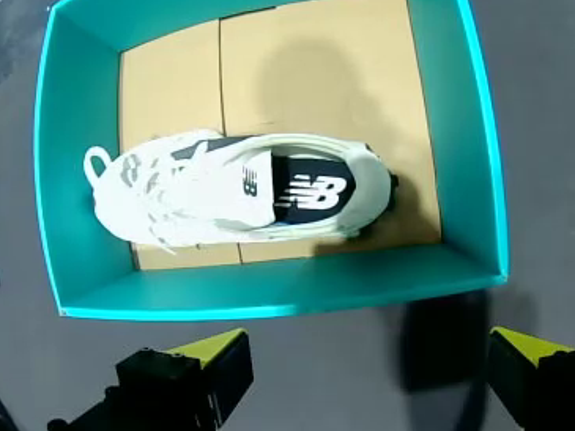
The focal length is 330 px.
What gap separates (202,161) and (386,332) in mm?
255

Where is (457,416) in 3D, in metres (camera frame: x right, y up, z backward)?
(0.201, -0.261, -0.329)

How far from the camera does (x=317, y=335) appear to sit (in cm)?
34.9

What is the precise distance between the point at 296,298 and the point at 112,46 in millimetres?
370

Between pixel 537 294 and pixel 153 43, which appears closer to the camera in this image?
pixel 537 294

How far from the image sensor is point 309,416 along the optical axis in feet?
1.19

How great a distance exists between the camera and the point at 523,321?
1.005ft

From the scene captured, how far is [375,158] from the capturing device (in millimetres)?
227

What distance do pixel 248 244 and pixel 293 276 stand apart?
0.09 meters

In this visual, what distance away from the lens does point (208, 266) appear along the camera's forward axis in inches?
13.86

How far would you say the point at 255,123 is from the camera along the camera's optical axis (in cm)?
33.8

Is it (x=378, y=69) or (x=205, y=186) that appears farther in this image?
(x=378, y=69)

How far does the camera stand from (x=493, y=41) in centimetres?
28.9

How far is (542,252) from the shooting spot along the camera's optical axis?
297 mm

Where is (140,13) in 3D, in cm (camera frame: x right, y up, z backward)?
(-17.2, 21.1, -28.9)

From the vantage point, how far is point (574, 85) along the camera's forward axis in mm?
271

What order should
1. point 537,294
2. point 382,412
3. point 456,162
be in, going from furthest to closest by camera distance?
point 382,412, point 537,294, point 456,162

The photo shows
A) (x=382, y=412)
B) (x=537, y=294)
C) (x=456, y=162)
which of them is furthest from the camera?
(x=382, y=412)

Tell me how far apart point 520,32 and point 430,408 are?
479 millimetres

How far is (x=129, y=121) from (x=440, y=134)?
0.34 meters

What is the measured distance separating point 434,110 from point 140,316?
1.005 ft

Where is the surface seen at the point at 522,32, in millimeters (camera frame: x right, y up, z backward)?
(264, 225, -279)

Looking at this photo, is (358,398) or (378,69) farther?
(358,398)
